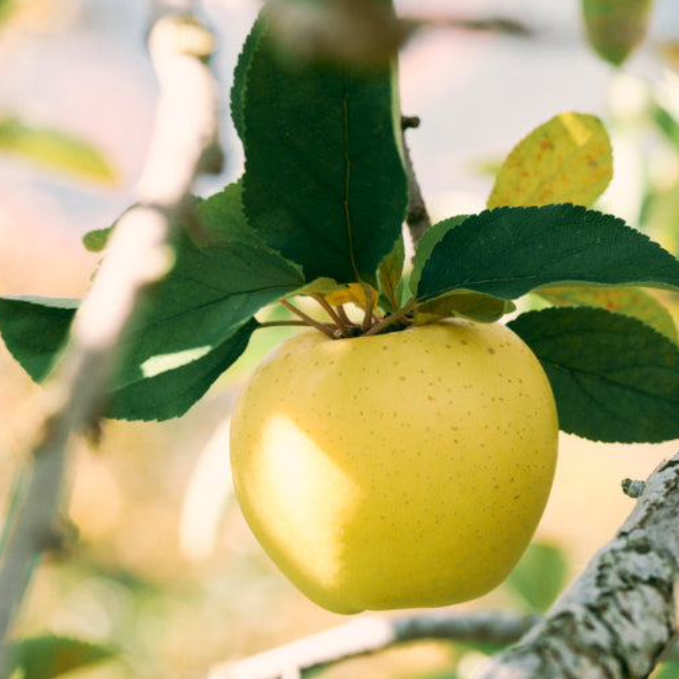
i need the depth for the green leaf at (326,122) 0.302 m
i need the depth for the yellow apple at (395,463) 0.319 m
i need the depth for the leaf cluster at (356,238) 0.318 m
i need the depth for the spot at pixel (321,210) 0.316 m
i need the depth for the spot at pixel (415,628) 0.460 m
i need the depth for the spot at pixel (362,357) 0.328 m
